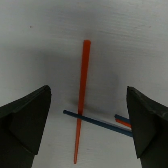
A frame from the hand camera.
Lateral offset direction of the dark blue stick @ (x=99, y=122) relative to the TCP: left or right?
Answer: From what I can see, right.
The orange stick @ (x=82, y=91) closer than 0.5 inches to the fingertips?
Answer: no
